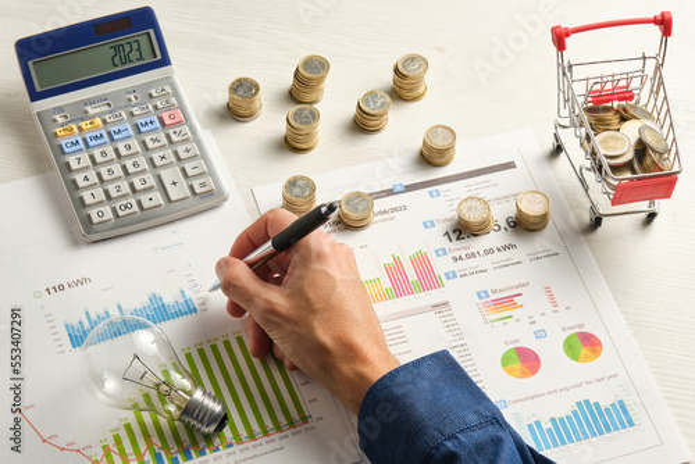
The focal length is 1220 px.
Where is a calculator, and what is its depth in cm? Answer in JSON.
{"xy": [118, 124], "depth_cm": 82.1}
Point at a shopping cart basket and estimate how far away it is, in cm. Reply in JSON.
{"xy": [617, 95], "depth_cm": 84.7}
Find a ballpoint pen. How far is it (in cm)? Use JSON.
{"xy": [288, 236], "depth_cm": 74.3}
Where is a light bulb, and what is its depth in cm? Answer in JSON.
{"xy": [146, 375], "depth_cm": 72.7}
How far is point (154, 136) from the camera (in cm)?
81.7
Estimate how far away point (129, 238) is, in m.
0.805
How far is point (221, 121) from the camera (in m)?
0.858
